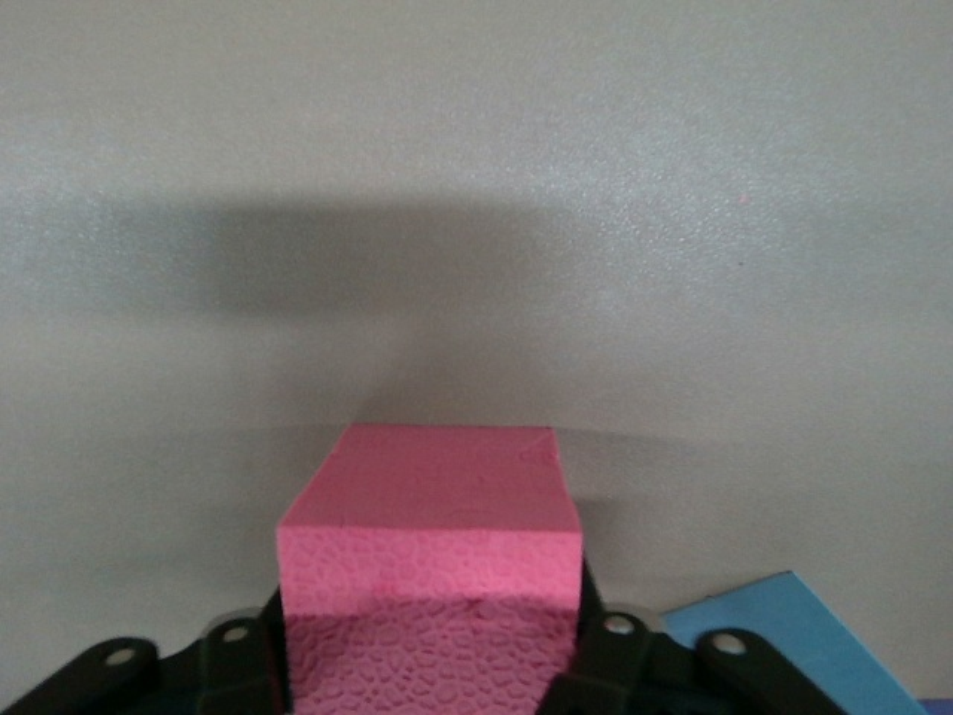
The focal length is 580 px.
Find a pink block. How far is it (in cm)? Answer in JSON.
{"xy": [432, 542], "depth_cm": 11.1}
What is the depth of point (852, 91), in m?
0.14
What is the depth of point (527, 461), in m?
0.14
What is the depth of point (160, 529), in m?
0.17
